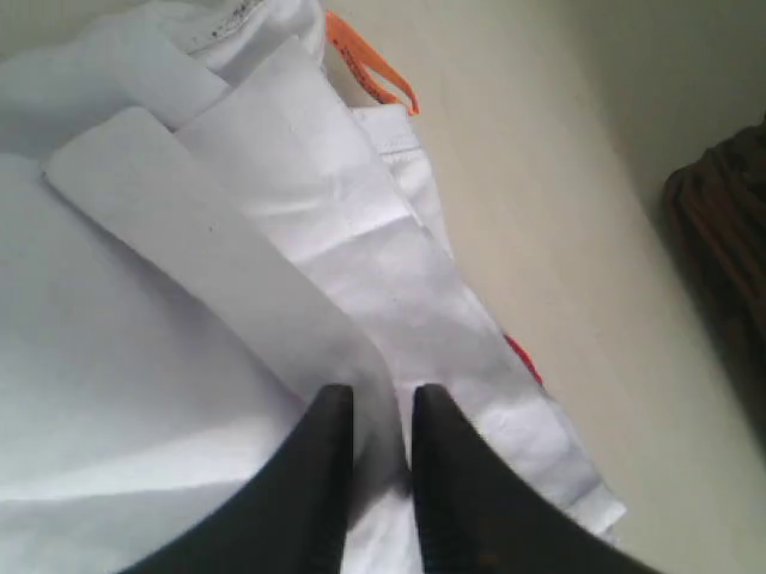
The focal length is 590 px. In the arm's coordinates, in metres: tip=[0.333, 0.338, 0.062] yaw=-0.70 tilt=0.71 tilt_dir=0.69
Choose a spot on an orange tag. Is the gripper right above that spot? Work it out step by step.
Orange tag: at (360, 56)
Going straight down, the gripper lands at: (335, 441)
Offset right in the image: about 0.006 m
Offset up in the image: about 0.159 m
Image right, in the arm's axes = (cos(yaw), sin(yaw)) = (cos(-0.70), sin(-0.70)) = (0.765, -0.644)
Image up, in the arm's axes = (-sin(yaw), cos(yaw)) = (0.644, 0.765)
Move = offset right * image right + offset up * image up = 0.006 * (0.765, -0.644) + 0.159 * (0.644, 0.765) = (0.107, 0.118) m
Target = tip + move = (0.333, 0.338) + (0.107, 0.118) = (0.440, 0.456) m
Length of the move = sqrt(0.107^2 + 0.118^2) = 0.159 m
Lined up (within 0.02 m)? 0.159 >= 0.02, so no
